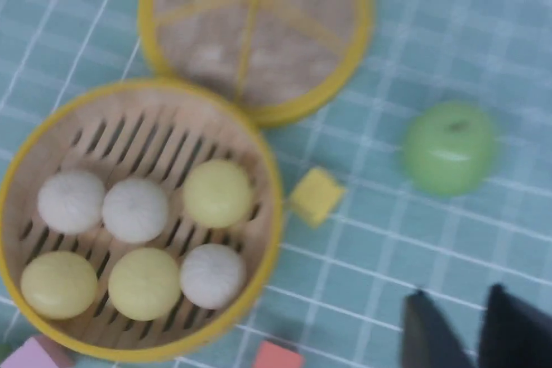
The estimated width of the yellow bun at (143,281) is 0.06 meters.
